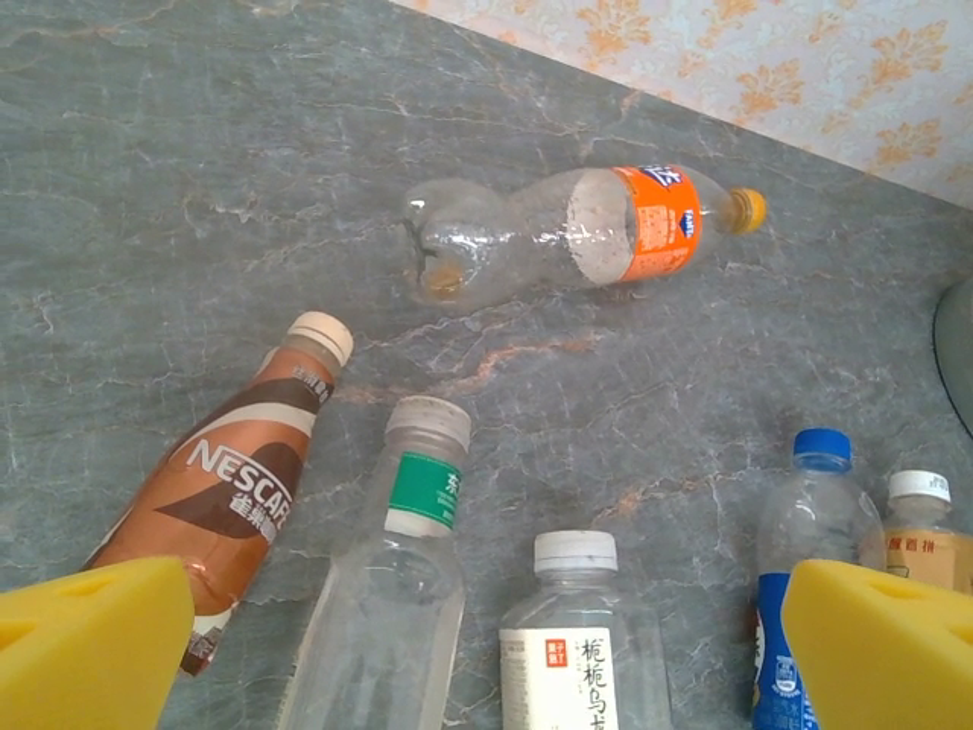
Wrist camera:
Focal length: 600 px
Does the white bottle near (583,665) lie on the left-hand or right-hand side of the gripper? -> right
Does the green neck label lie on the left-hand or right-hand side of the gripper? -> left
Does the brown bottle near (215,502) lie on the left-hand or right-hand side of the gripper? -> left
How far does the arm still need to advance before the fingertips are even with the green neck label? -> approx. 14.5 cm
depth from camera for the white bottle near (583,665) -> approx. 25.4 cm
The brown bottle near (215,502): how far in front of the fingers, along the direction the hand points? -> approx. 10.8 cm
